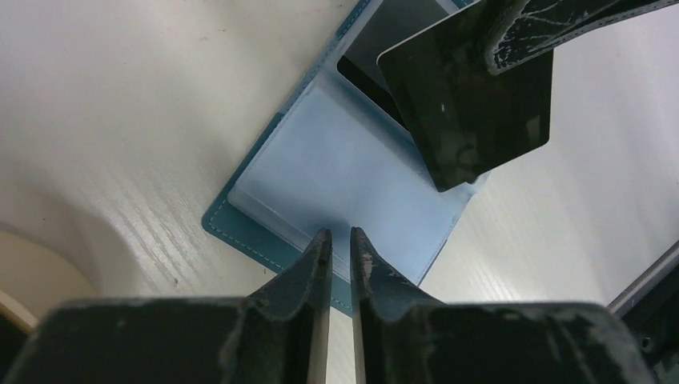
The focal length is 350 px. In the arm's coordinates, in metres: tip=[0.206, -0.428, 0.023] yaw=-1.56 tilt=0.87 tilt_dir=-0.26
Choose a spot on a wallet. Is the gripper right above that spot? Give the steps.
Wallet: pixel (353, 184)
Spot straight below the gripper: (338, 235)
Error right in the picture ≈ 0.006 m
Error up in the picture ≈ 0.023 m
Picture right, in the arm's axes = (cos(yaw), sin(yaw)) = (cos(-1.56), sin(-1.56)) = (0.011, -1.000)
Picture up, in the arm's axes = (-sin(yaw), cos(yaw)) = (1.000, 0.011)
Move = error right × picture right + error up × picture up = 0.006 × (0.011, -1.000) + 0.023 × (1.000, 0.011) = (0.023, -0.006) m
Goal = tip + move = (0.206, -0.428) + (0.023, -0.006) = (0.229, -0.434) m
Distance to move = √(0.023² + (-0.006)²) = 0.024 m
Lined up (within 0.02 m)? 0.024 ≥ 0.02, so no
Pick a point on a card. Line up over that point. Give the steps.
Card: pixel (473, 105)
Spot straight below the gripper: (338, 235)
Error right in the picture ≈ 0.041 m
Error up in the picture ≈ 0.052 m
Picture right, in the arm's axes = (cos(yaw), sin(yaw)) = (cos(-1.56), sin(-1.56)) = (0.011, -1.000)
Picture up, in the arm's axes = (-sin(yaw), cos(yaw)) = (1.000, 0.011)
Move = error right × picture right + error up × picture up = 0.041 × (0.011, -1.000) + 0.052 × (1.000, 0.011) = (0.052, -0.040) m
Goal = tip + move = (0.206, -0.428) + (0.052, -0.040) = (0.258, -0.468) m
Distance to move = √(0.052² + (-0.040)²) = 0.066 m
Lined up before moving (within 0.02 m)? 0.066 ≥ 0.02, so no
